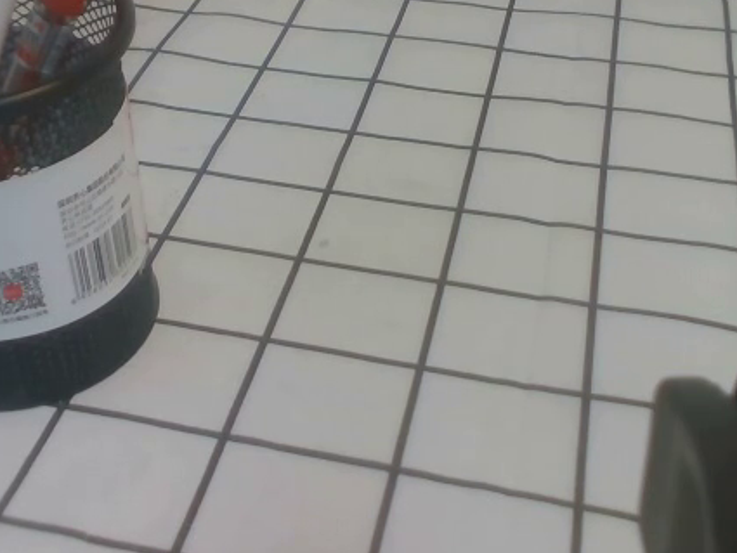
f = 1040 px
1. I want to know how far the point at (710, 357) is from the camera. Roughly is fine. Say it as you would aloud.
three hundred eighteen millimetres
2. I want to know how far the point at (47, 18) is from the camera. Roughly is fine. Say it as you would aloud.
two hundred seventy-eight millimetres
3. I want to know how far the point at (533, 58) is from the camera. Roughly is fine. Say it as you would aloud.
four hundred fifty-three millimetres
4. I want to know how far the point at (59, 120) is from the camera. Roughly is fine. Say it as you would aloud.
two hundred forty-nine millimetres
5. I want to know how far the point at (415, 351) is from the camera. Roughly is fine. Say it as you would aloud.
three hundred seventeen millimetres
